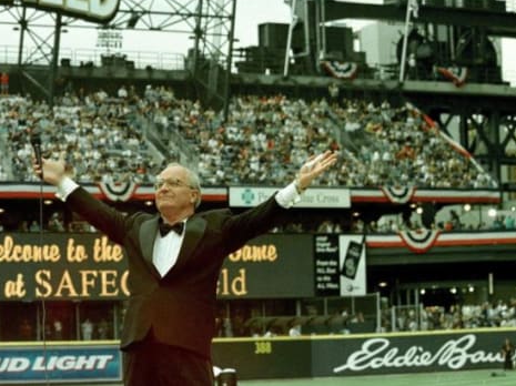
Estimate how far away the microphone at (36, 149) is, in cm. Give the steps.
Edges: (34, 133), (41, 170)
True span across the line of sight: about 29.6 cm
Span in the image = sqrt((41 - 34)^2 + (170 - 133)^2) = 38 px
Focal length: about 1500 px
Distance from the camera = focal length * true span / span in the image = 1500 * 29.6 / 38 = 1168.4 cm
